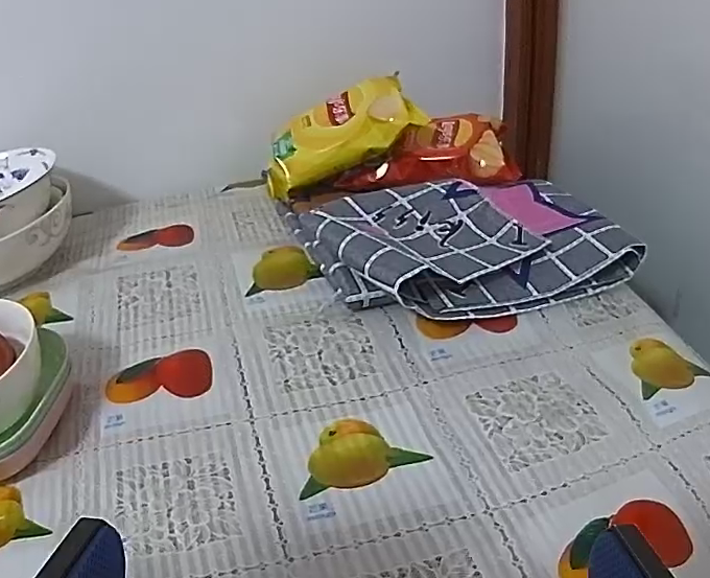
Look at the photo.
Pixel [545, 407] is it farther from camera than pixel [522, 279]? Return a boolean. false
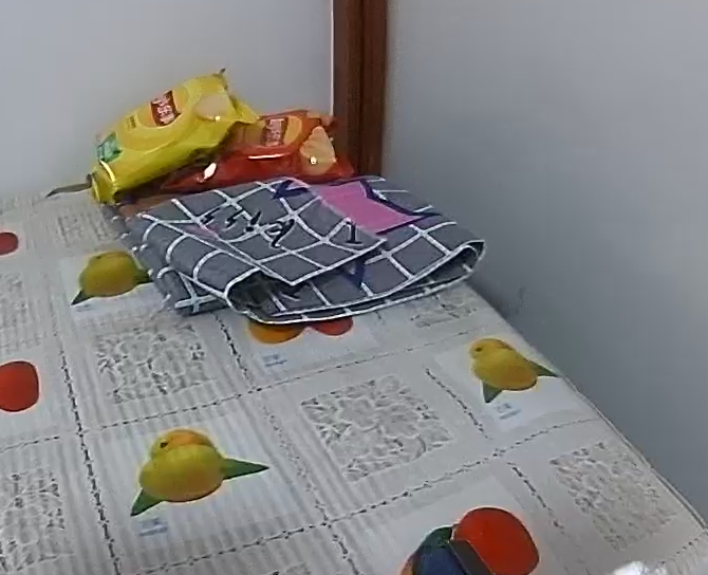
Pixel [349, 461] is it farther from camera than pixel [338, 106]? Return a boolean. false
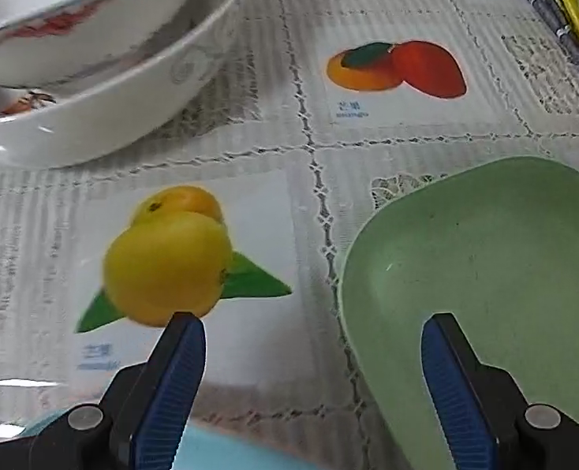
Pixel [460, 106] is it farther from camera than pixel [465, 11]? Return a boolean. false
